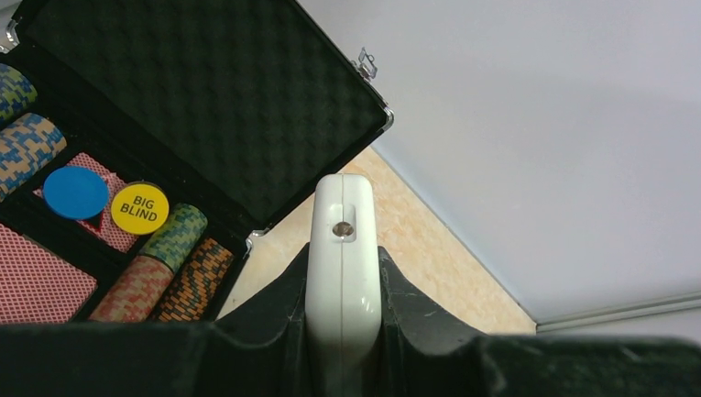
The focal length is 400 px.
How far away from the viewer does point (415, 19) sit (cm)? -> Depth: 62.5 centimeters.
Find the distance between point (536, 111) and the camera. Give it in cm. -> I'd estimate 68.5 centimeters.
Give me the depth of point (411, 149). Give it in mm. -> Roughly 796 millimeters.
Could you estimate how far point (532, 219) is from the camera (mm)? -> Close to 847 millimeters.
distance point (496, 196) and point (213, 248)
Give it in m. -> 0.616 meters
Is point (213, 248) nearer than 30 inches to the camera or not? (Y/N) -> Y
